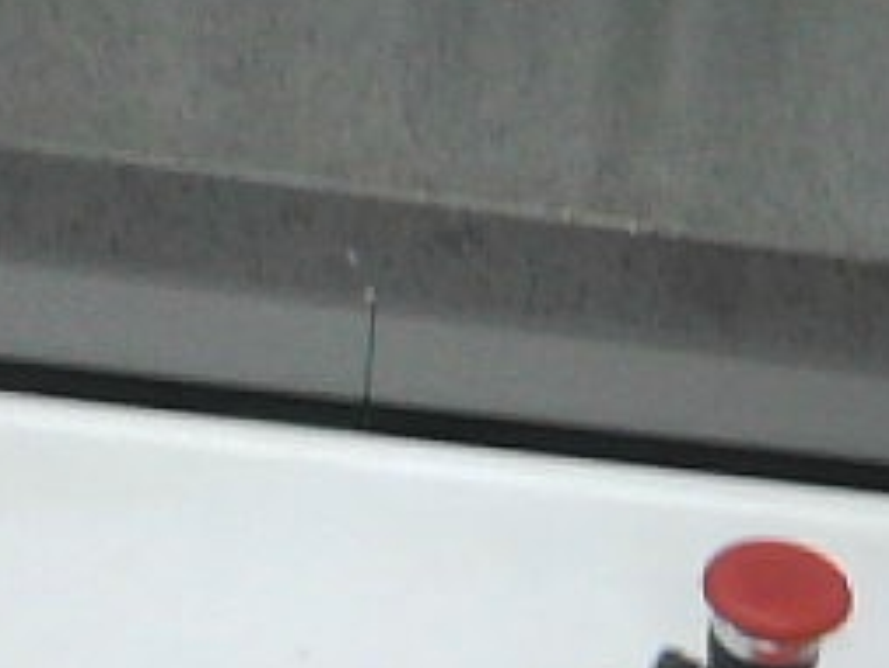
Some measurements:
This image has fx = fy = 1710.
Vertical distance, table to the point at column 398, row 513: 0.0in
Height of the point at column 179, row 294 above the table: 1.8in
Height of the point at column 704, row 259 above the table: 3.4in
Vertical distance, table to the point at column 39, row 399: 0.0in
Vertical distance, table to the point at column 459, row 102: 3.7in
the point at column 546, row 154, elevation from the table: 3.7in
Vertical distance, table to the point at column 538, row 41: 3.7in
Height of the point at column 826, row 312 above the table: 2.8in
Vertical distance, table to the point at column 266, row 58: 3.7in
